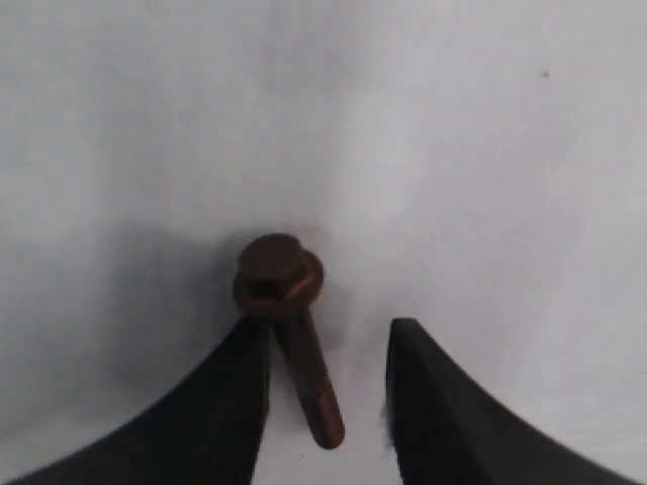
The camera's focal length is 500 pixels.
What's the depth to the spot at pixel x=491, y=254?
About 144 mm.
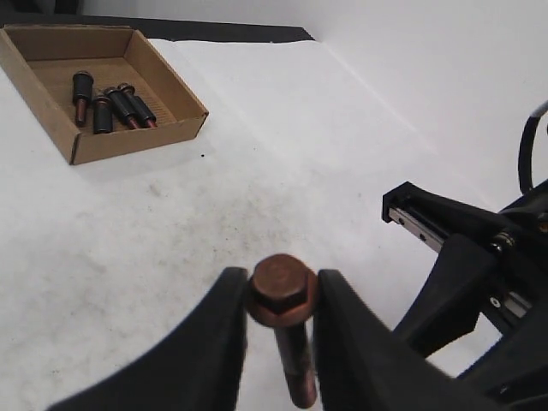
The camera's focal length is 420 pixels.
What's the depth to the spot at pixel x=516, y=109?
About 673 mm.
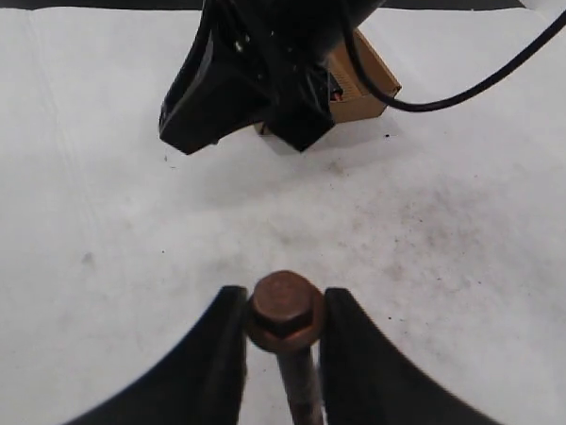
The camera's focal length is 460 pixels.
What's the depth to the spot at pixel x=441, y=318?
About 366 mm.
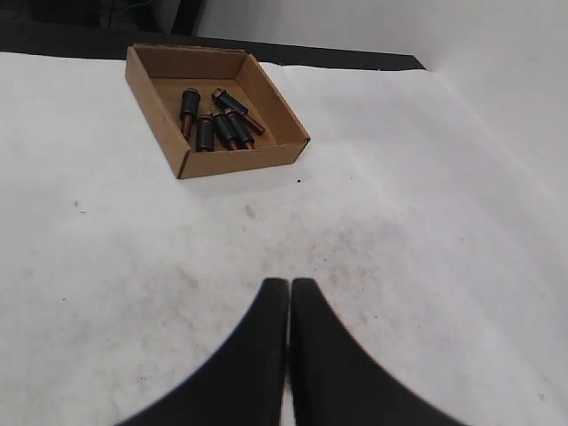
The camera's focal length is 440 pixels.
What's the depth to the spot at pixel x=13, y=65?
About 435 mm.
